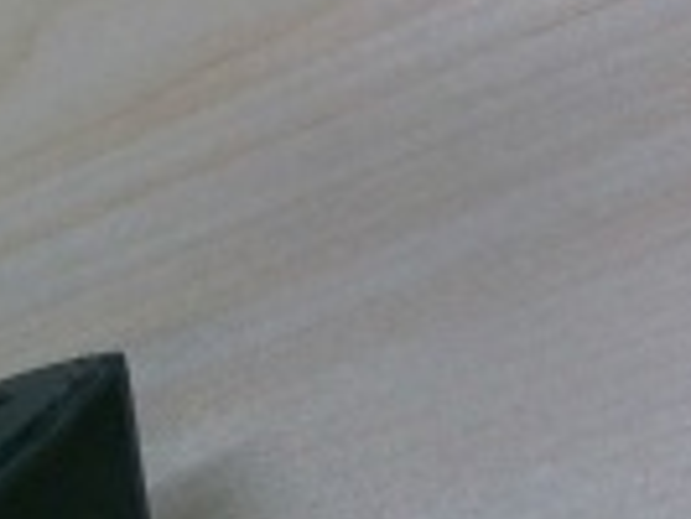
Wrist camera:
Query: Work out which of the point at [480, 80] and the point at [2, 412] is closer to the camera.
Result: point at [2, 412]
Query: The point at [241, 38] and the point at [610, 407]: which one is nearer to the camera?
Result: point at [610, 407]
Query: Order the point at [33, 490] and the point at [641, 319] by distance to the camera: which is closest?
Result: point at [33, 490]
Query: How far is the point at [241, 38] to the point at [33, 490], in metres?
Result: 0.073
Query: How far back from the lens is the point at [392, 381], in metres?
Result: 0.113
